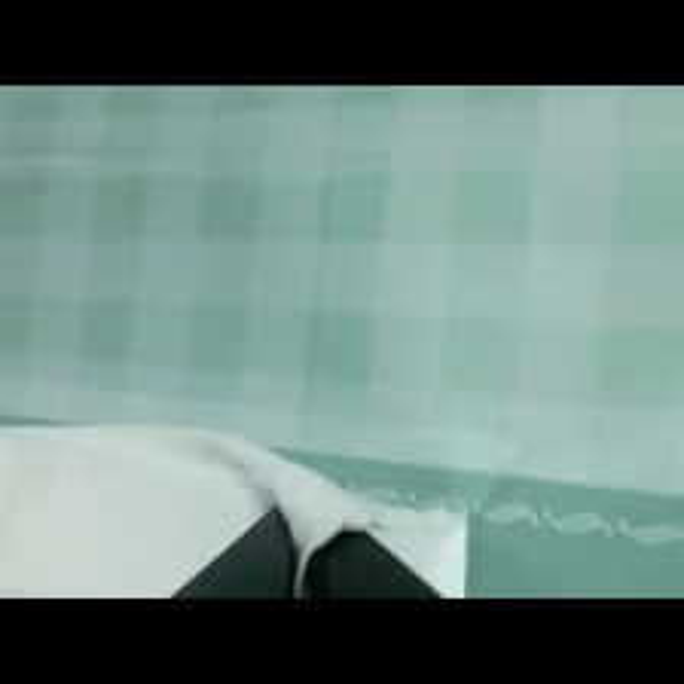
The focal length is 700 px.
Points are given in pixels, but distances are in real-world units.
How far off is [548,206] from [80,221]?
313mm

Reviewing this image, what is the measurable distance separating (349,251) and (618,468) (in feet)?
0.65

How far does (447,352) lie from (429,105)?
15.2cm

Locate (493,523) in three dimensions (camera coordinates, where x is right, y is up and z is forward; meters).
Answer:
(0.111, -0.081, 0.395)

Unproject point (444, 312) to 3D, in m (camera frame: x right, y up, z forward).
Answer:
(0.088, 0.040, 0.416)

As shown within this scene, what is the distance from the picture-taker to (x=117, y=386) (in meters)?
0.48

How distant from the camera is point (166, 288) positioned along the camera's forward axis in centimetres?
47.4

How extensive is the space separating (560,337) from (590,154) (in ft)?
0.34

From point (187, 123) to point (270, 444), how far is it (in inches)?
8.88

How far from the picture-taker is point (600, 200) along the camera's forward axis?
39.4 centimetres

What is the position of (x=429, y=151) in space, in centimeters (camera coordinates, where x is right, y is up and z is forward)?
(8.0, 13.9, 42.5)

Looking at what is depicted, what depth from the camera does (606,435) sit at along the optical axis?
381 mm

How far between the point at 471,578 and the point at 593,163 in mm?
245

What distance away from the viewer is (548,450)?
15.35 inches

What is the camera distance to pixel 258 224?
1.499 feet

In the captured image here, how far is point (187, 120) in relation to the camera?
477 mm

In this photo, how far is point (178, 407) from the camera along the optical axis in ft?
1.52

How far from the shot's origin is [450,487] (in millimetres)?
404
